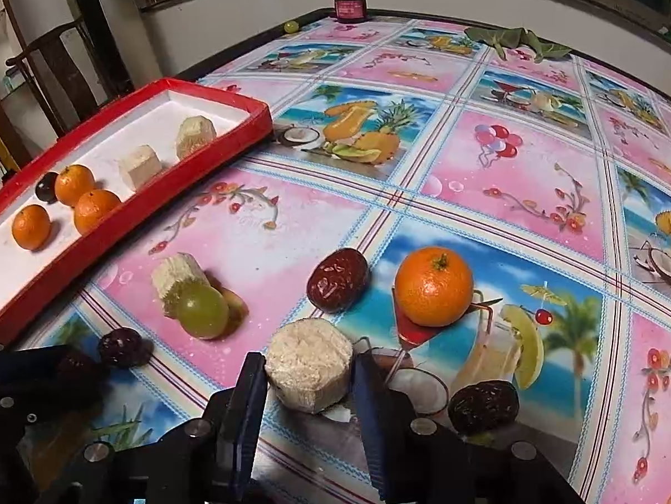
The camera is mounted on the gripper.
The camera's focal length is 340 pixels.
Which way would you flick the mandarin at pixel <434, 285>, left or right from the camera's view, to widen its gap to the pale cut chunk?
right
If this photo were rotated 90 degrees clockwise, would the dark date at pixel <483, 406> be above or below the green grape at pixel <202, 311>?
below
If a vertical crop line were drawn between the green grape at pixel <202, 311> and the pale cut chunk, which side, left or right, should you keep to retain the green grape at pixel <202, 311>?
left
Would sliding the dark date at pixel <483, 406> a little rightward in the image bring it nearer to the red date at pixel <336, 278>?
no
